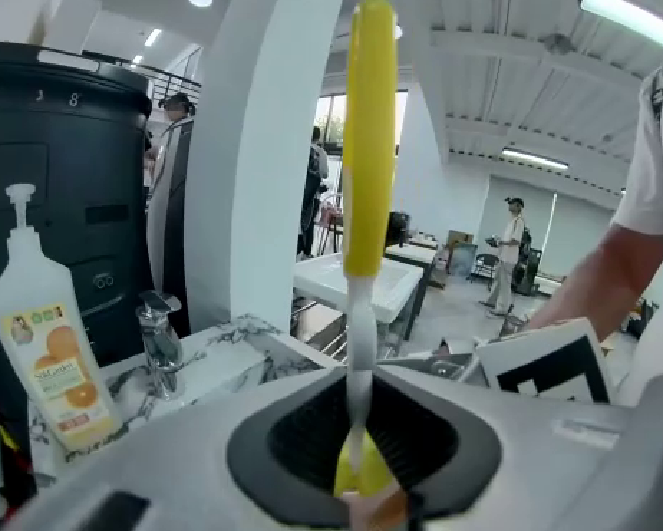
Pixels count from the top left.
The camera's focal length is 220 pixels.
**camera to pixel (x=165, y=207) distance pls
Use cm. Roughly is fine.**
~78 centimeters

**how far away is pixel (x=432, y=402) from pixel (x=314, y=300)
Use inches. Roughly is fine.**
~30 inches

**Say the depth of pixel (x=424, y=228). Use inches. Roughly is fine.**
~178 inches

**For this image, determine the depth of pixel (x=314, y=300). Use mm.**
~814 millimeters

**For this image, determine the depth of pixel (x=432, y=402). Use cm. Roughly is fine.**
~6 centimeters

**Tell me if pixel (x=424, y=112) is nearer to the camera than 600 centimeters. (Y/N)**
Y

